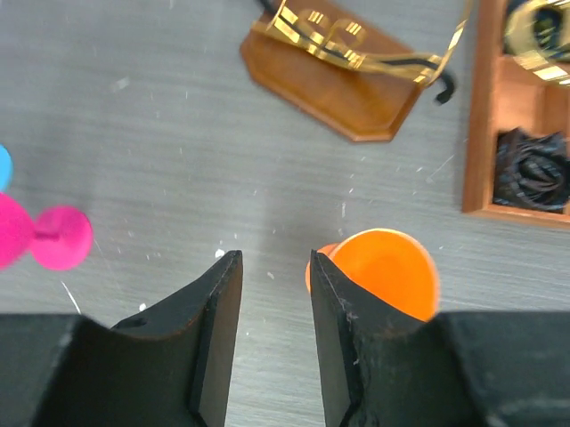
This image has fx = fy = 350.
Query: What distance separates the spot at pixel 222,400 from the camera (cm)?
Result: It's about 9.9 centimetres away.
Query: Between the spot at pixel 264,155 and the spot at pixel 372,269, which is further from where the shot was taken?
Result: Looks like the spot at pixel 264,155.
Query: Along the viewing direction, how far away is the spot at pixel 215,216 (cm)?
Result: Approximately 41.0 centimetres.
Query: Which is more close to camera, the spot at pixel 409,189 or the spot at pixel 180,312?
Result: It's the spot at pixel 180,312.
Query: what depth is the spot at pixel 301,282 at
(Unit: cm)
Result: About 40.3 centimetres from the camera.
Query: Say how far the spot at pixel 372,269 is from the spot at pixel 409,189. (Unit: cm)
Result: It's about 14.4 centimetres.
